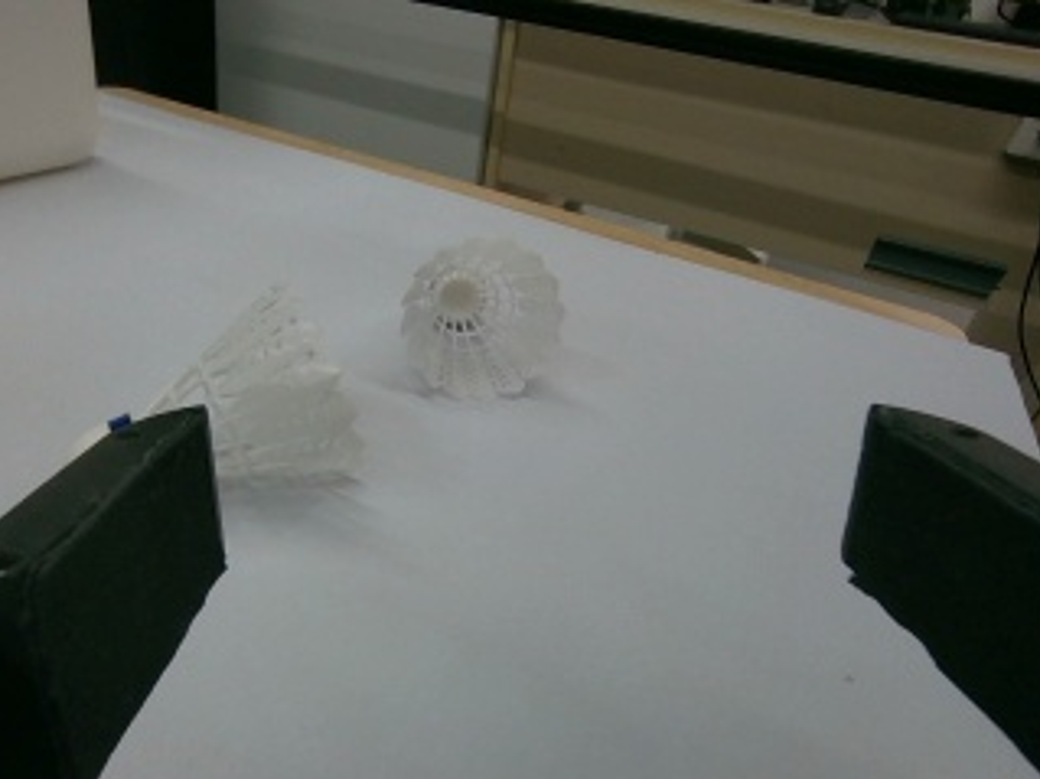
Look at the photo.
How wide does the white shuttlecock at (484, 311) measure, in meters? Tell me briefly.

Probably around 0.060 metres.

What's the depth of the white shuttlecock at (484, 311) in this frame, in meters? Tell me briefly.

0.276 metres.

